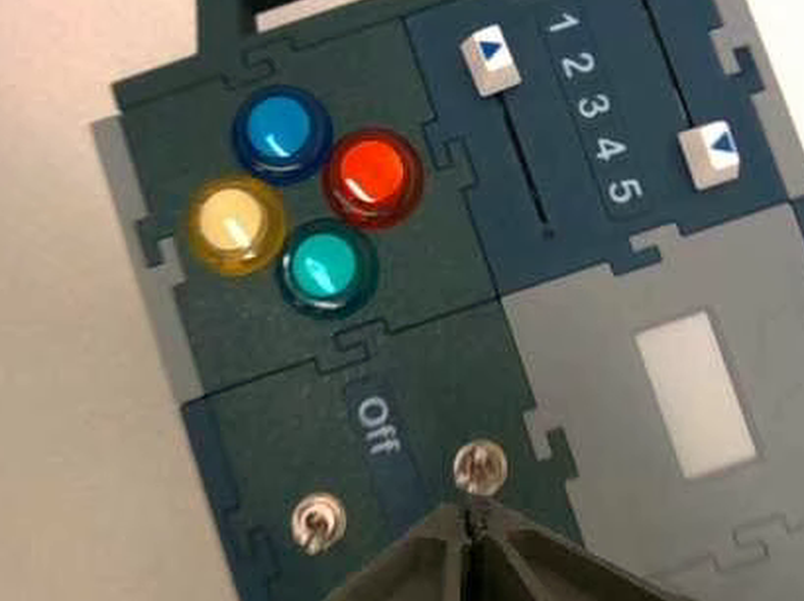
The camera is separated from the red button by 26.4 centimetres.
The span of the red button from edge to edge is 3.2 centimetres.
